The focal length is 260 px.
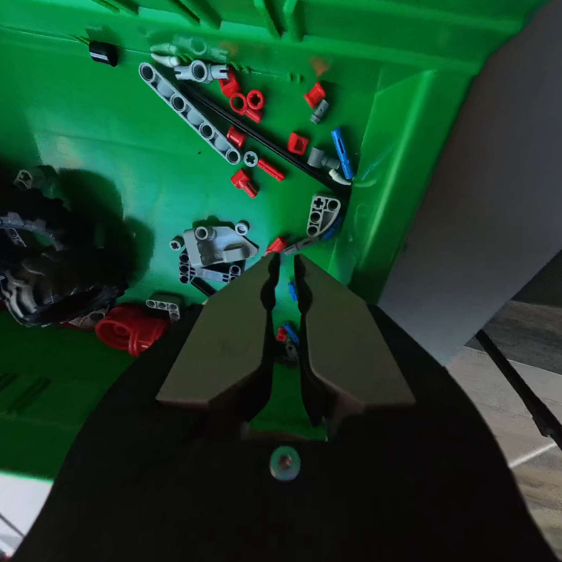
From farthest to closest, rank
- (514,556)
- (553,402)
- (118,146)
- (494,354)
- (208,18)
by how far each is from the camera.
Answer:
(553,402), (494,354), (118,146), (208,18), (514,556)

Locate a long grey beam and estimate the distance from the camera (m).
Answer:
(188, 113), 0.124 m

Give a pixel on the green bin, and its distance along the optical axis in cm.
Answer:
[398,137], 8.7 cm

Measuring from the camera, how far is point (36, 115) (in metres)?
0.14

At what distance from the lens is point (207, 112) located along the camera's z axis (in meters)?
0.13

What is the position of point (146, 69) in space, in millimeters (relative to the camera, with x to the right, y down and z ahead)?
(-60, -94, 119)

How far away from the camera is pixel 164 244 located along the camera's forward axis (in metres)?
0.17

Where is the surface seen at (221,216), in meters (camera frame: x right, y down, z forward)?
(-0.035, -0.039, 0.158)

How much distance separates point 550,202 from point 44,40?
0.26 metres

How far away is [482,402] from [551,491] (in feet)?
4.54

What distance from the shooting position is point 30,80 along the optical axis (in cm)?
13.1

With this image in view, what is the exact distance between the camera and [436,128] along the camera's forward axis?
8.2cm

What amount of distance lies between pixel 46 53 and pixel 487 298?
0.27 m

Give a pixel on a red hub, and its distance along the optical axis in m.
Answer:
[127, 333], 0.203 m

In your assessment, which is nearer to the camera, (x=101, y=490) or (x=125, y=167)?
(x=101, y=490)

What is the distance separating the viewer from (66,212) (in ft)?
0.49

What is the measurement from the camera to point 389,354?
7.6 cm

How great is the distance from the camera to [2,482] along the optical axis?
19.20 inches

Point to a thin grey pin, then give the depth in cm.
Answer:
[302,242], 15.6 cm

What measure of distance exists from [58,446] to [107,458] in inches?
5.85

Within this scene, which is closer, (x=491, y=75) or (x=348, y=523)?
(x=348, y=523)
